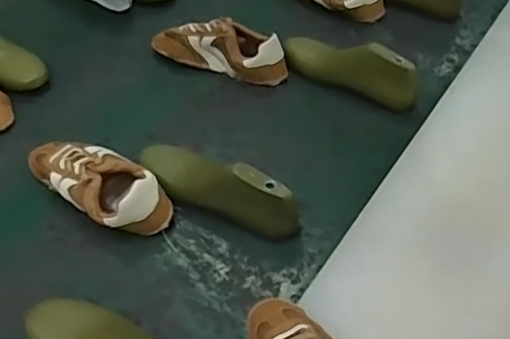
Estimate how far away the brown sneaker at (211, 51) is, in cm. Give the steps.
Edge pixels: (155, 35), (288, 74)
Actual size across the view ≈ 23.0 cm
Size in pixels = √((288 - 155)² + (74 - 35)²) = 139 px
Focal length ≈ 570 px
Distance = focal length · actual size / size in pixels = 570 · 23.0 / 139 = 94.3 cm
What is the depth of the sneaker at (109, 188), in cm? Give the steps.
Edge pixels: (33, 149), (170, 223)
Actual size across the view ≈ 20.9 cm
Size in pixels = √((170 - 33)² + (223 - 149)²) = 156 px
Distance = focal length · actual size / size in pixels = 570 · 20.9 / 156 = 76.4 cm
